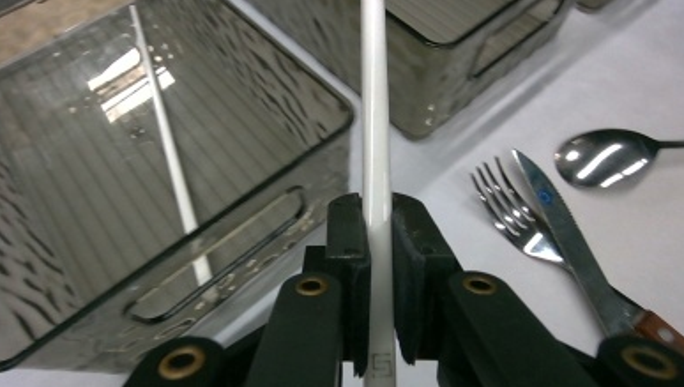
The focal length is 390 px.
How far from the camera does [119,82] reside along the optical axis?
27.2 cm

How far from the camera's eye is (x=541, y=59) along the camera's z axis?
0.886 ft

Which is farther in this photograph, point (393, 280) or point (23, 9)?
point (23, 9)

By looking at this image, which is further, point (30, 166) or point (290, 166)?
point (30, 166)

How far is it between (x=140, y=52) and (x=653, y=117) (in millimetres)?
355

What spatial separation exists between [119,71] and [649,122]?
1.182 ft

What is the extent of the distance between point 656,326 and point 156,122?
301 mm

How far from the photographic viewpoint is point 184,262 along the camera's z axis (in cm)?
14.2

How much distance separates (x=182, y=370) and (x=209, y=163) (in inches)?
7.76

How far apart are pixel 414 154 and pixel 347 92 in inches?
2.53

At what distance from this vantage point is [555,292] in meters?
0.196

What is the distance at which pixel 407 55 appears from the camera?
0.190 m

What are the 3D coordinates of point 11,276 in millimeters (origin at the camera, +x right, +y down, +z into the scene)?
(-142, 36, 162)

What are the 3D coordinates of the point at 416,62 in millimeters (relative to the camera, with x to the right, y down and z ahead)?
(36, -64, 188)

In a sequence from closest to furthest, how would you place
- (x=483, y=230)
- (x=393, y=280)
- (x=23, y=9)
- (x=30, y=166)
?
(x=393, y=280)
(x=483, y=230)
(x=30, y=166)
(x=23, y=9)

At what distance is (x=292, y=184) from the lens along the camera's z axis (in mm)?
156

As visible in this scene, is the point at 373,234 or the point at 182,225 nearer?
the point at 373,234

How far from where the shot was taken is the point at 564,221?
0.204 meters

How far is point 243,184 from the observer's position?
23.0cm

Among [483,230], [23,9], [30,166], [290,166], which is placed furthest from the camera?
[23,9]

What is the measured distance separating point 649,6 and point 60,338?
41.1 cm

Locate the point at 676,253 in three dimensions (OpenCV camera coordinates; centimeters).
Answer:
(17.8, 3.2, 20.3)

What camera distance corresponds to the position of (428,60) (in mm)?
182
